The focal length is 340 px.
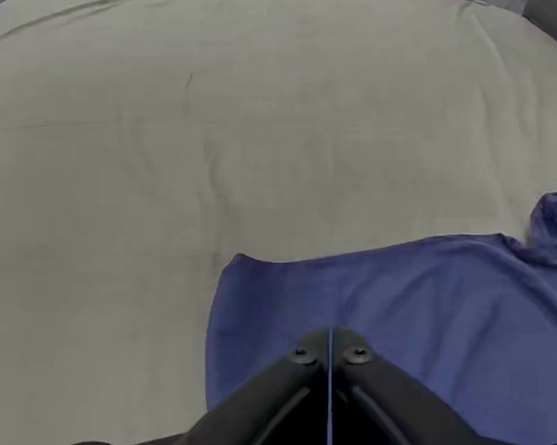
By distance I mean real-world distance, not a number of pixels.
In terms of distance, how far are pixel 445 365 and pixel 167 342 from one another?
0.225 meters

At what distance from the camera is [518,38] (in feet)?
2.511

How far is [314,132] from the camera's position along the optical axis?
419mm

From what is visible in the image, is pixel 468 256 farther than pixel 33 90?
No

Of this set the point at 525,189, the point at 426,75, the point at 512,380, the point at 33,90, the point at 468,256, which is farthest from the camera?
the point at 426,75

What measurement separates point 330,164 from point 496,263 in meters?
0.213

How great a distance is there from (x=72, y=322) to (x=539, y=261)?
45.8cm

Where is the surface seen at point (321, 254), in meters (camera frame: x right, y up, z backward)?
(0.040, -0.030, -0.318)

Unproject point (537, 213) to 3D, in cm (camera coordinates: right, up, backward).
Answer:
(30.3, 0.3, -32.7)

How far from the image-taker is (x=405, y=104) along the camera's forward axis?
473 millimetres

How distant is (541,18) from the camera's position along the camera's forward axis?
0.851 metres

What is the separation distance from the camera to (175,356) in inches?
10.12

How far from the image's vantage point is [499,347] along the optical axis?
25.2 centimetres

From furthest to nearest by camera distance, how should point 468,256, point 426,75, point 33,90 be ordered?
1. point 426,75
2. point 33,90
3. point 468,256

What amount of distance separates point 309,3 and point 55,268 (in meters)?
0.758

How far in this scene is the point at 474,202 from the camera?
0.362m

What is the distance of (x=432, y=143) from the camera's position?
41.9 centimetres

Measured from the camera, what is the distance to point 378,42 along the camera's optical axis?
601 mm

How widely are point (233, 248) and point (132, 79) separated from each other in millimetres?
342

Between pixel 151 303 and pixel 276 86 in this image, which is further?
pixel 276 86

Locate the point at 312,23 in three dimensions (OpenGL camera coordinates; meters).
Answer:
(0.063, 0.416, -0.634)

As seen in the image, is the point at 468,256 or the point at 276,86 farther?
the point at 276,86

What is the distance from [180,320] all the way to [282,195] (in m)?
0.161
